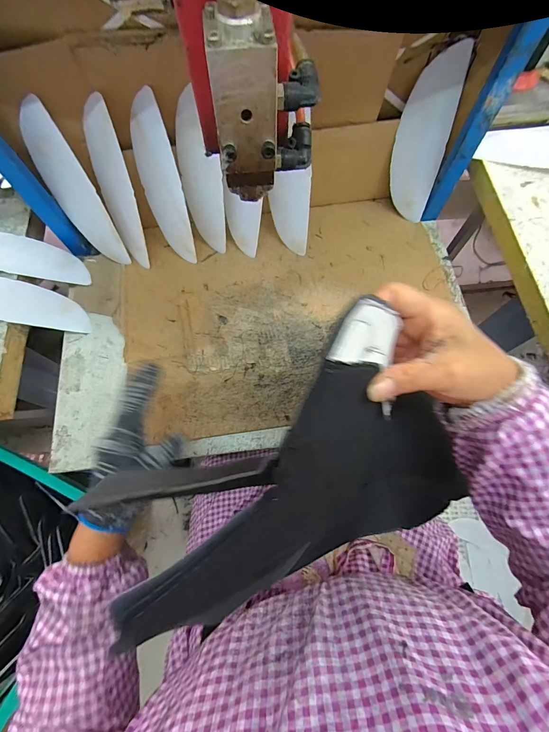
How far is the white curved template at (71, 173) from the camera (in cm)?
49.6
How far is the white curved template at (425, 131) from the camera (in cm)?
51.9
